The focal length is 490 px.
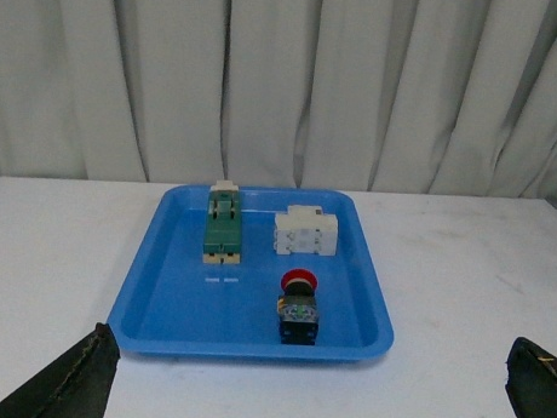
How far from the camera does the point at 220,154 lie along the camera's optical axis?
0.74 metres

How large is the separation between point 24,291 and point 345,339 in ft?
1.16

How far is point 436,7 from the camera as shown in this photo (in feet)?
2.02

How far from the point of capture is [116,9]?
2.044 ft

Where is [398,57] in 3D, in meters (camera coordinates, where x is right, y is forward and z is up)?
(0.160, 0.656, 0.200)

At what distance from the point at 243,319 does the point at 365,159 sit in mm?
346

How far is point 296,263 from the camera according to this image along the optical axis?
0.59 meters

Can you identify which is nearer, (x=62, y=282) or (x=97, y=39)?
(x=62, y=282)

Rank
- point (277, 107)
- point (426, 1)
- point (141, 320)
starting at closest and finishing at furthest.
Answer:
point (141, 320), point (426, 1), point (277, 107)

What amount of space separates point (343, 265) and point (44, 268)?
35.7cm

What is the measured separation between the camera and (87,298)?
514 millimetres

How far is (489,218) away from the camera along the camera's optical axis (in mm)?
720

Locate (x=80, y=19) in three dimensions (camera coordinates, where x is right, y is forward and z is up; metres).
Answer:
(-0.257, 0.625, 0.244)

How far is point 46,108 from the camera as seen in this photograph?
0.70m

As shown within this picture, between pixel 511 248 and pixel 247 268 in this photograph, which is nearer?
pixel 247 268

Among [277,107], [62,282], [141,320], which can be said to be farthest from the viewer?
[277,107]

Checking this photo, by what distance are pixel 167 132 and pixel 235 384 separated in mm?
418

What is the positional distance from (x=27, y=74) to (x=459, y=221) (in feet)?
2.12

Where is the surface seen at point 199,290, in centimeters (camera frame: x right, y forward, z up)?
(-8.9, 53.6, -9.1)

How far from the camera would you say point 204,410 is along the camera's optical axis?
1.294 feet

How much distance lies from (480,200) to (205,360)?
20.84 inches

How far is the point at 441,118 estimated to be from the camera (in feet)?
2.30
